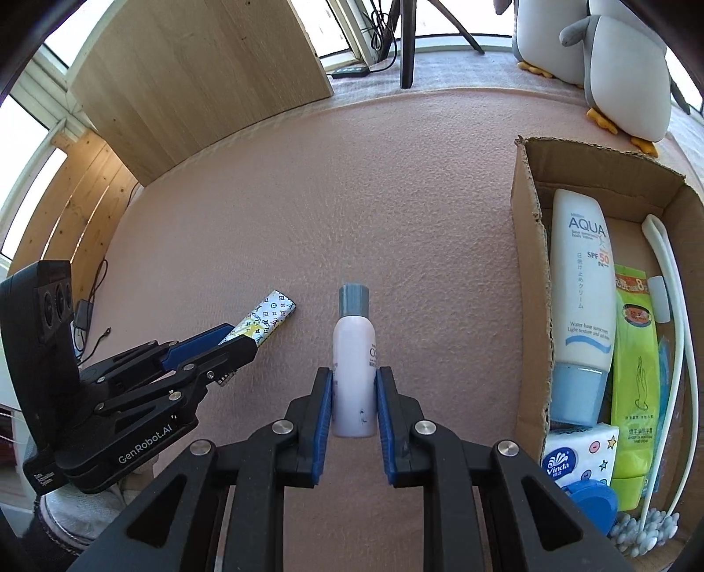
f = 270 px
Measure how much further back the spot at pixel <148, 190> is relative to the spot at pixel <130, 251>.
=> Approximately 8.6 centimeters.
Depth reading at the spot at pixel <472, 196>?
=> Approximately 18.3 centimeters.
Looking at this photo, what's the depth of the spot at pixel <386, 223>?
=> Approximately 20.1 centimeters.
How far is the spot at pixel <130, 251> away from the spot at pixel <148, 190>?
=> Approximately 20.3 centimeters.
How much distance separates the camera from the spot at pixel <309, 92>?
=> Approximately 30.8 centimeters.
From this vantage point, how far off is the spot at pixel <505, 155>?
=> Approximately 18.5 centimeters.
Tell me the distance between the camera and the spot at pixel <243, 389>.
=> Approximately 19.8 centimeters.
